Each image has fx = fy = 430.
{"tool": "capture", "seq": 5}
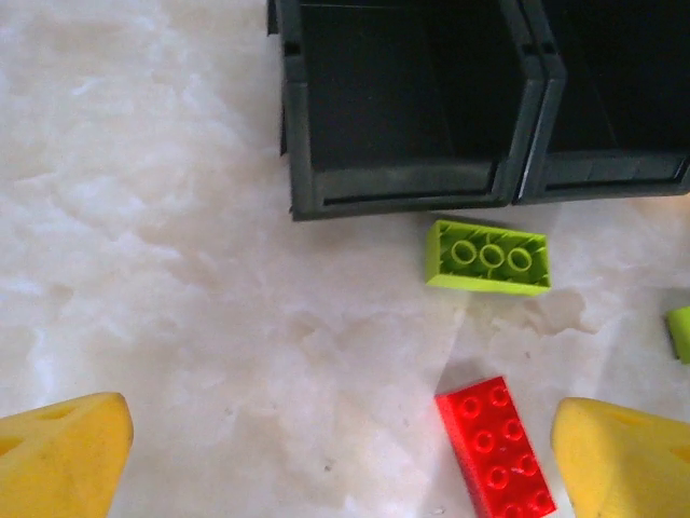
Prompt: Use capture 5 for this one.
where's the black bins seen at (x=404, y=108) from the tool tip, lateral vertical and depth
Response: 41 mm right / 41 mm up / 221 mm forward

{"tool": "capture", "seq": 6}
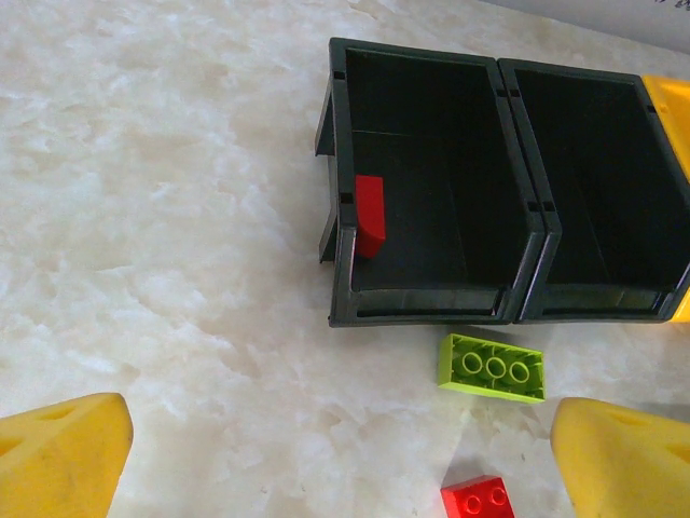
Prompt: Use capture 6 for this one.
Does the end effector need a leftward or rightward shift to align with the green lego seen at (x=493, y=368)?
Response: Right

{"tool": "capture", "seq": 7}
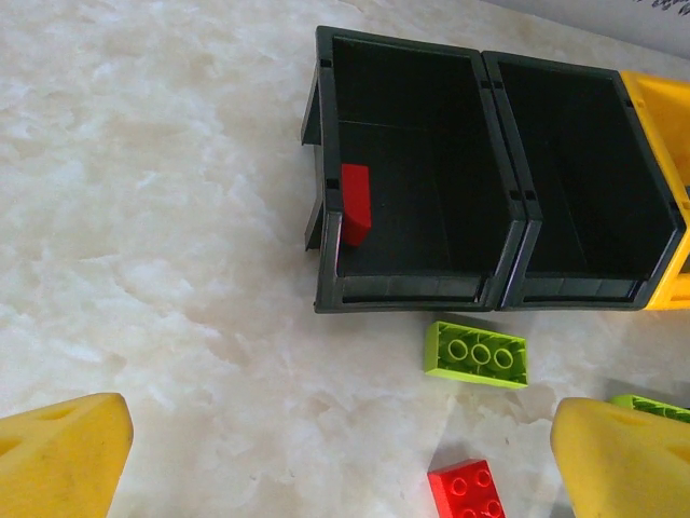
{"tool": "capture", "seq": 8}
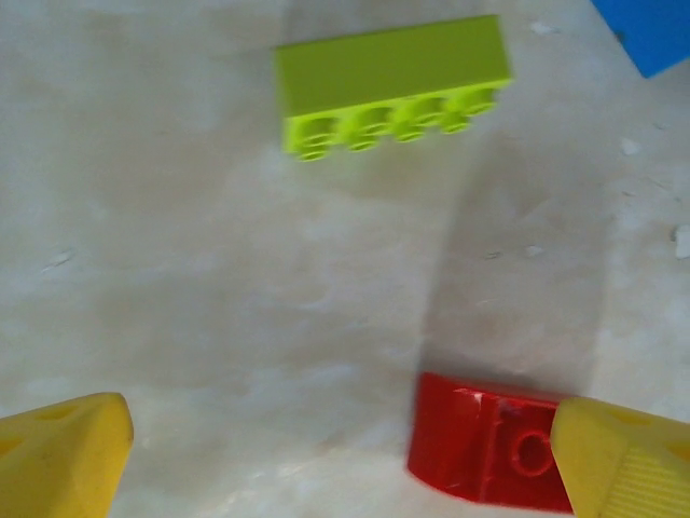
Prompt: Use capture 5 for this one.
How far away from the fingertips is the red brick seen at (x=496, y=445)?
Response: Around 135 mm

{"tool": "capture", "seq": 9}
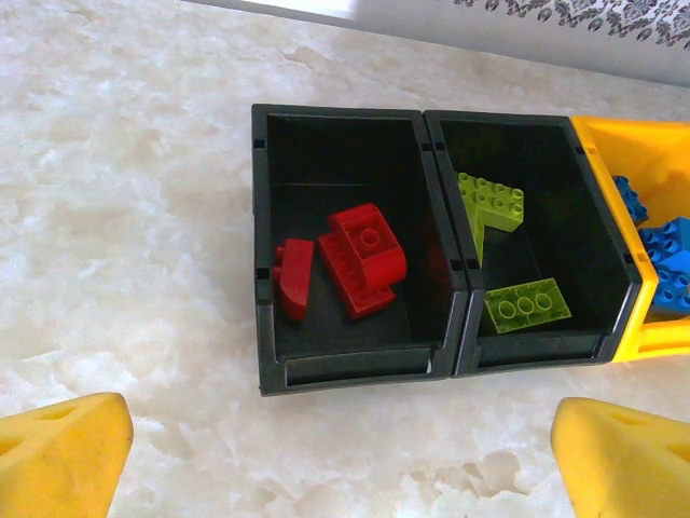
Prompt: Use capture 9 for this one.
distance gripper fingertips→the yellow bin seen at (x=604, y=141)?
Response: Around 350 mm

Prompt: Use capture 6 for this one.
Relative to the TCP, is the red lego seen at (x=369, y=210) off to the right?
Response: Yes

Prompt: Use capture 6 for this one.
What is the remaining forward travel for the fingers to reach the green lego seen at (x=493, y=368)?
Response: Around 148 mm

